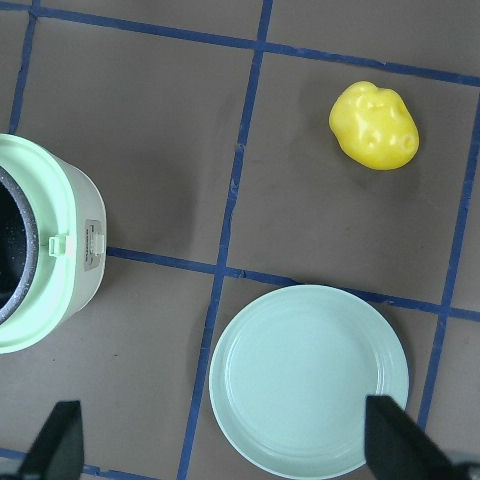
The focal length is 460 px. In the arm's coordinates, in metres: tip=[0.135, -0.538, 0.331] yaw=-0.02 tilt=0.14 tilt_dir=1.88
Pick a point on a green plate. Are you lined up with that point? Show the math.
Green plate: at (300, 357)
Going straight down, the gripper lands at: (213, 304)
Gap right in the picture ≈ 0.091 m
Gap up in the picture ≈ -0.056 m
Picture right, in the arm's axes = (cos(yaw), sin(yaw)) = (cos(-0.02), sin(-0.02)) = (1.000, -0.020)
Picture up, in the arm's axes = (-sin(yaw), cos(yaw)) = (0.020, 1.000)
Move = gap right · picture right + gap up · picture up = 0.091 · (1.000, -0.020) + (-0.056) · (0.020, 1.000) = (0.090, -0.058) m
Target = tip + move = (0.135, -0.538) + (0.090, -0.058) = (0.225, -0.596) m
Length of the move = √(0.090² + (-0.058)²) = 0.107 m
Lined up (within 0.02 m)? 0.107 ≥ 0.02, so no
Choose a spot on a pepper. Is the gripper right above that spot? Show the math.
Pepper: at (371, 124)
Going straight down, the gripper lands at: (213, 304)
Gap right in the picture ≈ 0.154 m
Gap up in the picture ≈ 0.174 m
Picture right, in the arm's axes = (cos(yaw), sin(yaw)) = (cos(-0.02), sin(-0.02)) = (1.000, -0.020)
Picture up, in the arm's axes = (-sin(yaw), cos(yaw)) = (0.020, 1.000)
Move = gap right · picture right + gap up · picture up = 0.154 · (1.000, -0.020) + 0.174 · (0.020, 1.000) = (0.157, 0.171) m
Target = tip + move = (0.135, -0.538) + (0.157, 0.171) = (0.292, -0.367) m
Length of the move = √(0.157² + 0.171²) = 0.232 m
Lined up (within 0.02 m)? 0.232 ≥ 0.02, so no
